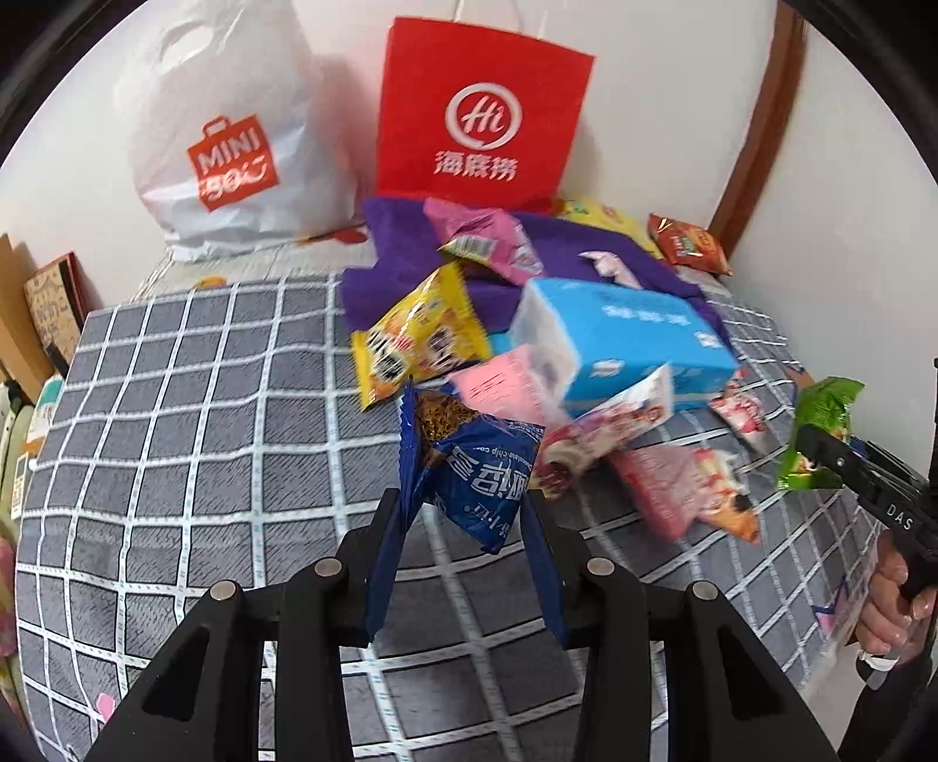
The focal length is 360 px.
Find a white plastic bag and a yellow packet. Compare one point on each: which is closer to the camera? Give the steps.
White plastic bag: pixel (229, 153), depth: about 23.2 cm
Yellow packet: pixel (422, 334), depth: about 19.8 cm
Depths: 19.8 < 23.2
Closer to the camera: yellow packet
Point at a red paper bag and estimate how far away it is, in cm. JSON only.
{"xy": [475, 118], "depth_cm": 30.6}
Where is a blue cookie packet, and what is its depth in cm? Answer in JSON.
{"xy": [475, 469], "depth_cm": 11.5}
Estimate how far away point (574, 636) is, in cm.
6.1
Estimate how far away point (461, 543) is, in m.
0.160
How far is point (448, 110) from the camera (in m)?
0.294
